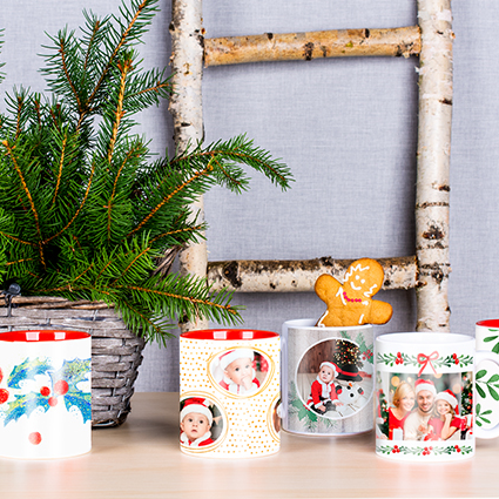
Q1. Need depth of the white ceramic mug at (430, 396) from the camera. (in cm) Roughly is fine. Return JSON.
A1. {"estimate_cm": 84}

Q2. From the white ceramic mug at (430, 396), how far is the gingerbread man cookie at (353, 296)? (in cm) Roughly is fine. Return JSON.
A2. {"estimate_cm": 12}

Q3. camera to the mug with santa photo at (326, 378) distance pls
(in cm) Roughly is fine. Return JSON.
A3. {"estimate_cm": 91}

Q4. What's the range from the camera to the gingerbread man cookie at (353, 296)? (in cm) Roughly is fine. Return JSON.
A4. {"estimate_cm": 92}

